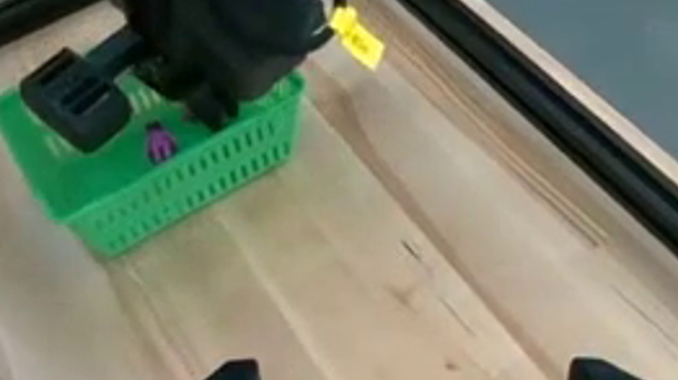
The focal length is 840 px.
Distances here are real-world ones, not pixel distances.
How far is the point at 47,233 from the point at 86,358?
92 mm

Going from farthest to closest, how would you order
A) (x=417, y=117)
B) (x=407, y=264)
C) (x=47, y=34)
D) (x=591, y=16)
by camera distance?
(x=591, y=16), (x=47, y=34), (x=417, y=117), (x=407, y=264)

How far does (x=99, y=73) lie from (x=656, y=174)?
29.0cm

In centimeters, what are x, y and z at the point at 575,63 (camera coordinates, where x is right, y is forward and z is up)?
(48.4, 172.7, 25.6)

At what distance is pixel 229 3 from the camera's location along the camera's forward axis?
0.38m

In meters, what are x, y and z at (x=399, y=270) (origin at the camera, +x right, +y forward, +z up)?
(0.032, 0.441, -0.043)

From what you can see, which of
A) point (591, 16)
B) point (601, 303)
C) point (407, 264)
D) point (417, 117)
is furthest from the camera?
point (591, 16)

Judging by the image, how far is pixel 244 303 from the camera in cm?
43.9

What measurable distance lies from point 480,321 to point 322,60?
0.22 meters

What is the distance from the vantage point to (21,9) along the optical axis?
602 mm

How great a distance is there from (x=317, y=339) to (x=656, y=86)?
142.4cm

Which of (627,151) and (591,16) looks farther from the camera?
(591,16)

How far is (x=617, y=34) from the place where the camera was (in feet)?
5.80

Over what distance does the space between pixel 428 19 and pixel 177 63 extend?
0.641 ft

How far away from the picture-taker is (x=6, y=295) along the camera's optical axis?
462 mm

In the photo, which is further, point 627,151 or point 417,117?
point 417,117

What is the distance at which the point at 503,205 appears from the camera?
0.46 meters

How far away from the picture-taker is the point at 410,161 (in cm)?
48.7

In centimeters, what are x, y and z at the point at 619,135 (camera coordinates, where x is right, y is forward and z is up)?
(15.3, 45.6, 2.9)

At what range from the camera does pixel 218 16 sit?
387 mm

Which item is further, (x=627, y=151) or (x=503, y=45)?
(x=503, y=45)

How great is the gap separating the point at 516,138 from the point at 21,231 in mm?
293

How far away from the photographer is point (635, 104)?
163.9 centimetres
